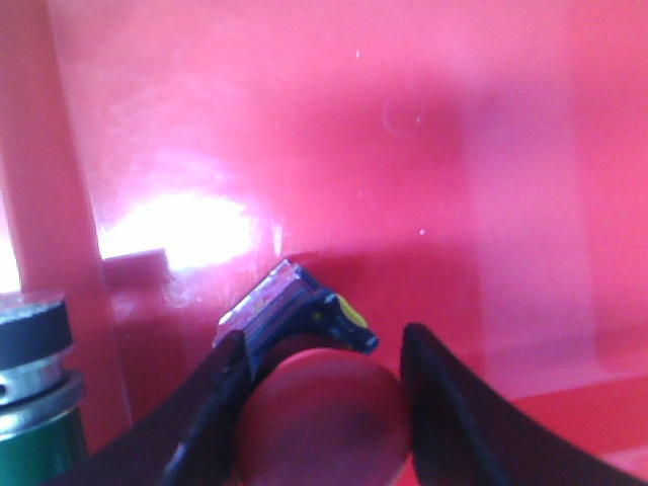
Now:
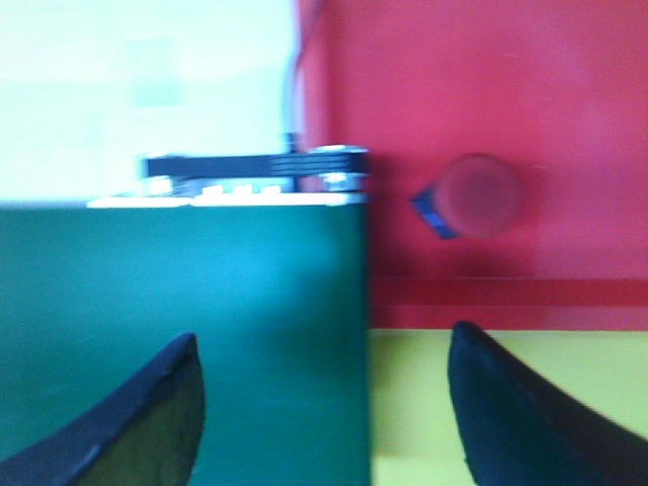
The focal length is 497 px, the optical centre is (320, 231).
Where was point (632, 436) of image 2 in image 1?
on the gripper
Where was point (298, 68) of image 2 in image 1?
out of view
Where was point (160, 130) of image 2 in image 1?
out of view
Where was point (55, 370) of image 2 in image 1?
out of view
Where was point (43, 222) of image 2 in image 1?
out of view
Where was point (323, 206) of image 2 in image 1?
out of view
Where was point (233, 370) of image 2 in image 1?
out of view
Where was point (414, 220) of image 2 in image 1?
hidden
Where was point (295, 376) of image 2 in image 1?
out of view
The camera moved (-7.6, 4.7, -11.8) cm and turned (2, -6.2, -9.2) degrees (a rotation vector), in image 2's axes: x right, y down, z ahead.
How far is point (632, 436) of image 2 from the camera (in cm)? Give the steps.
In image 1: it moves with the camera, so can't triangulate
Depth by eye ≈ 7.0 cm
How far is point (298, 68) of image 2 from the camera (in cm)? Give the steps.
In image 1: out of view, so can't triangulate
Depth by eye ≈ 26.5 cm
